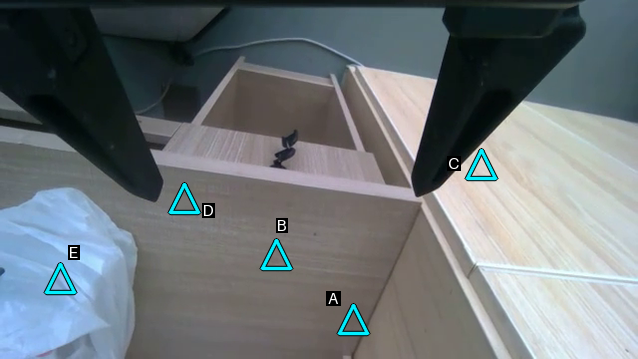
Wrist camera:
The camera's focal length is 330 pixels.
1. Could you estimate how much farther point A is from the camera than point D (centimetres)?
10.7
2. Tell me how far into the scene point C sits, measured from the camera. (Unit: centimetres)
47.8
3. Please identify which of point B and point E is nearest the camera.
point E
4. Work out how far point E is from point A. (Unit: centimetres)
36.4
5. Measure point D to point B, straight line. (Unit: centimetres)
13.3
